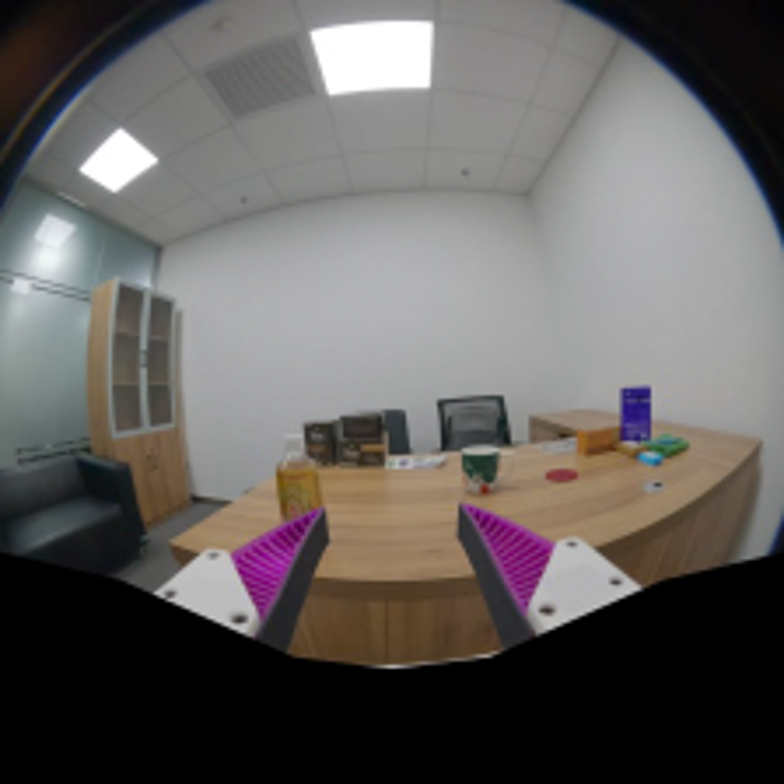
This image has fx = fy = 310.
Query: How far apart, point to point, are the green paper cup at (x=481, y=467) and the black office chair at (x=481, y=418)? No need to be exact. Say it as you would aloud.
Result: One thousand seventy-nine millimetres
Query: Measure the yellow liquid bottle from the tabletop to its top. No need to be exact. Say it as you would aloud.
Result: One hundred sixty millimetres
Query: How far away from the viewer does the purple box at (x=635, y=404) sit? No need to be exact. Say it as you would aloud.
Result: Seven hundred sixty-four millimetres
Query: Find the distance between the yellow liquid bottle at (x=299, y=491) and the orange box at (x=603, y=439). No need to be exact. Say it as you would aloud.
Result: Eight hundred fifty-one millimetres
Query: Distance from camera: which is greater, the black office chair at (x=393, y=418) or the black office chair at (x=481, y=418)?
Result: The black office chair at (x=393, y=418)
